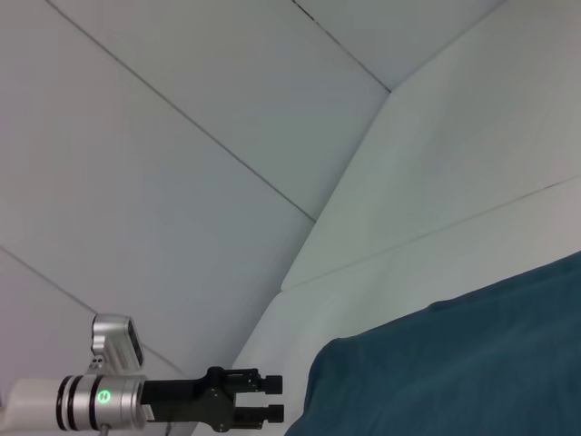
Which one is more in the foreground, the spot at (187, 341) or the spot at (353, 42)?
a. the spot at (187, 341)
b. the spot at (353, 42)
Answer: a
Would the spot at (327, 14) be more than 2 meters from the camera in this shot?
a. No
b. Yes
Answer: a
The spot at (324, 28) is how far from the camera?
a. 1.25 meters
b. 1.76 meters
Answer: a
whats closer to the camera the spot at (360, 188) or the spot at (333, 74)
a. the spot at (333, 74)
b. the spot at (360, 188)
Answer: b
Tell me how far into the scene the spot at (308, 132) sits, measured from the camera.
a. 0.56 meters
b. 1.19 meters
Answer: b
